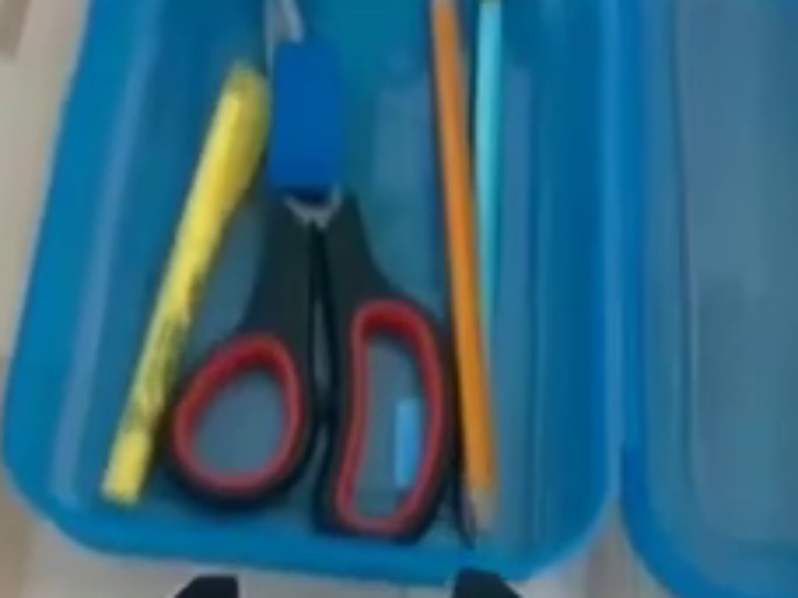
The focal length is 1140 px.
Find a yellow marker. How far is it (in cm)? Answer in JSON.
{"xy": [239, 117], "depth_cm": 32.2}
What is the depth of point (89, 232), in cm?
30.9
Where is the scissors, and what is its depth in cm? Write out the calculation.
Pixel: (327, 292)
Opposite edges: (235, 328), (456, 427)
Size in the image = sqrt((456 - 235)**2 + (427 - 328)**2) = 242 px
True size ~ 6.2 cm
Distance from the camera = focal length * true size / size in the image = 1140 * 6.2 / 242 = 29.2 cm
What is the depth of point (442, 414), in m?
0.286
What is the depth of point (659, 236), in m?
0.315
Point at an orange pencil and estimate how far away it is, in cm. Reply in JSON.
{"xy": [449, 89], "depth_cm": 32.9}
